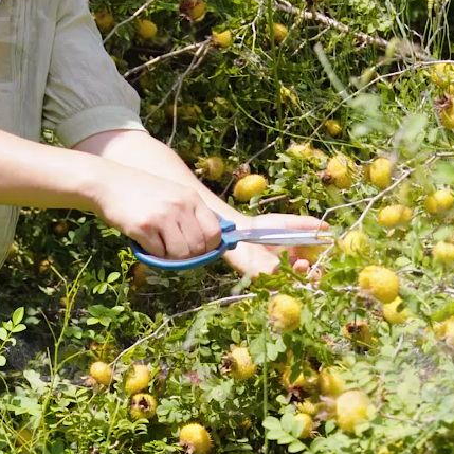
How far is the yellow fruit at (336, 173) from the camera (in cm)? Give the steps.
Edges: (339, 154), (339, 188)
Real size ~ 4.8 cm
Apparent size = 188 - 154 = 34 px
Focal length ~ 1420 px
Distance = focal length * real size / apparent size = 1420 * 4.8 / 34 = 200.5 cm
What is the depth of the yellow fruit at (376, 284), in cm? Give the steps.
Edges: (357, 284), (400, 284)
Real size ~ 4.5 cm
Apparent size = 400 - 357 = 43 px
Distance = focal length * real size / apparent size = 1420 * 4.5 / 43 = 148.6 cm
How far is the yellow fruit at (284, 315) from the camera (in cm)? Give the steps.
Edges: (284, 294), (284, 332)
Real size ~ 4.3 cm
Apparent size = 332 - 294 = 38 px
Distance = focal length * real size / apparent size = 1420 * 4.3 / 38 = 160.7 cm
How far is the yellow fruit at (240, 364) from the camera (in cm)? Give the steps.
Edges: (232, 346), (248, 378)
Real size ~ 4.5 cm
Apparent size = sqrt((248 - 232)**2 + (378 - 346)**2) = 36 px
Distance = focal length * real size / apparent size = 1420 * 4.5 / 36 = 177.5 cm
